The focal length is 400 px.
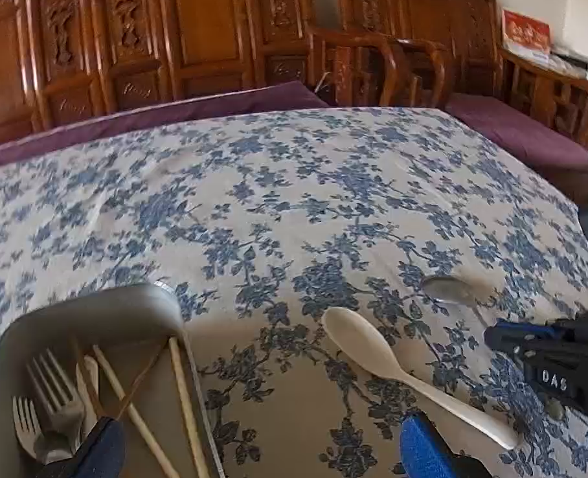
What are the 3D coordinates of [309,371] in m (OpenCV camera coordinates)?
(0.011, 0.086, 0.251)

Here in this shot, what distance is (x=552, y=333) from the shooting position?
226 mm

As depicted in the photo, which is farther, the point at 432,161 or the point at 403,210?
the point at 432,161

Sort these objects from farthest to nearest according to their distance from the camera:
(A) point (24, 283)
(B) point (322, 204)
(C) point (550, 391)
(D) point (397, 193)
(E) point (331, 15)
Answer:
(E) point (331, 15), (D) point (397, 193), (B) point (322, 204), (A) point (24, 283), (C) point (550, 391)

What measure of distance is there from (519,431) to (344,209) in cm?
27.1

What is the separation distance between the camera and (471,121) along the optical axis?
1.01m

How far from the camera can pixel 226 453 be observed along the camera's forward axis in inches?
7.88

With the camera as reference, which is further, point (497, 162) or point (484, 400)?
point (497, 162)

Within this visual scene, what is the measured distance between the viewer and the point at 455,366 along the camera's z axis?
0.26m

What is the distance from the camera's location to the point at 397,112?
2.389ft

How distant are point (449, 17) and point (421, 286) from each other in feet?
4.73

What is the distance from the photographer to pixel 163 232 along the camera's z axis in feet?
1.22

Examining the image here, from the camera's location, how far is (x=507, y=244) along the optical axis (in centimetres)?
38.3

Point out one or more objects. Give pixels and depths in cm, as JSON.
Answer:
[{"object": "white spoon", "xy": [368, 349], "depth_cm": 25.7}, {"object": "grey metal tray", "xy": [161, 304], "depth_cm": 24.2}, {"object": "metal spoon", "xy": [449, 291], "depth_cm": 32.0}]

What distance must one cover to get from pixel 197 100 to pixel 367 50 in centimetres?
53.8

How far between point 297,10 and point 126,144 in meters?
0.92

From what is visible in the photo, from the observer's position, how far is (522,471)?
186mm

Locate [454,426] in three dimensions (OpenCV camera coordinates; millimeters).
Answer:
(104, 113, 216)
